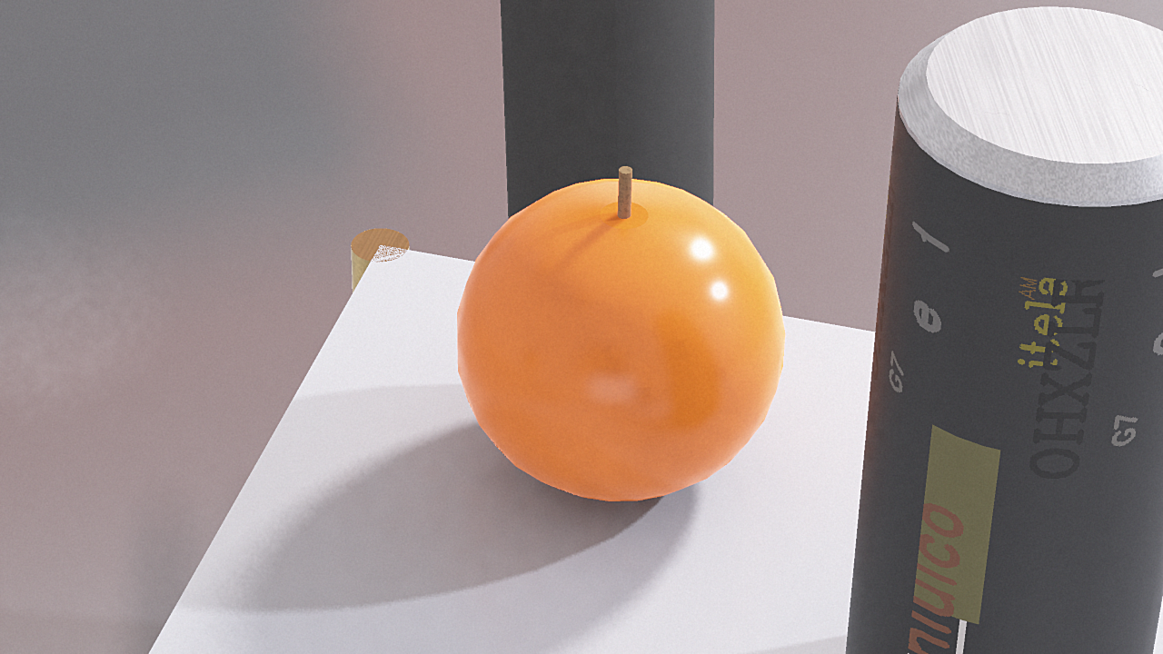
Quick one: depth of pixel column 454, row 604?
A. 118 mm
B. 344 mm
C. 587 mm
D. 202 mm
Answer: C.
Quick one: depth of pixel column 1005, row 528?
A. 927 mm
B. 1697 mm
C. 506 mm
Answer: C.
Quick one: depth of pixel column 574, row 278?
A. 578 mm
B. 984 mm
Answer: A.
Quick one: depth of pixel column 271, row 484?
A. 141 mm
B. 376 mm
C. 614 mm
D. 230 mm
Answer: C.
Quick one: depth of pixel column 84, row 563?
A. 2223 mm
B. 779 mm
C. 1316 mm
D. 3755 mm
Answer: C.
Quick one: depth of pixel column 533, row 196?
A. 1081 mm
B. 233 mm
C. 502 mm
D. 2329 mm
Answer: A.
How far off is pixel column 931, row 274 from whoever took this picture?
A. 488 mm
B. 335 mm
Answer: A.
